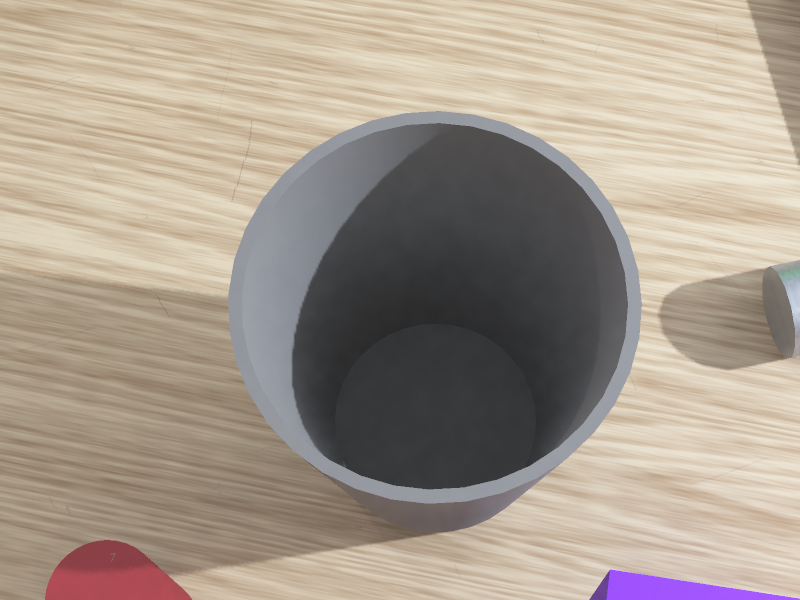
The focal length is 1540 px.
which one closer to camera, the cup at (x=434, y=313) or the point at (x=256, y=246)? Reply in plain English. Between the cup at (x=434, y=313) and the point at (x=256, y=246), the one more in the foreground is the point at (x=256, y=246).
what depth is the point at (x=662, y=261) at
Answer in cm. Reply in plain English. The point at (x=662, y=261) has a depth from the camera of 45.6 centimeters.
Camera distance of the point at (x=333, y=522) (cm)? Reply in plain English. The distance between the lens and the point at (x=333, y=522) is 43.4 centimeters.
